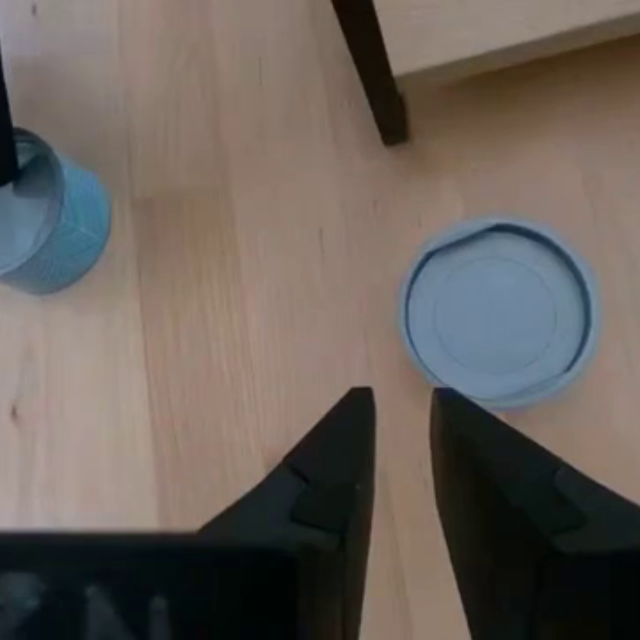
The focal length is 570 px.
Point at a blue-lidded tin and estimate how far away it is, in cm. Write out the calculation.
Position in the image: (20, 233)
Edge pixels: (2, 281), (40, 140)
Size in pixels = √((40 - 2)² + (281 - 140)²) = 146 px
Physical size ≈ 5.8 cm
Distance from the camera = focal length × physical size / size in pixels = 570 × 5.8 / 146 = 22.6 cm
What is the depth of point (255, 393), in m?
0.23
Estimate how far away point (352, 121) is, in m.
0.24
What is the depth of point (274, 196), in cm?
23.9
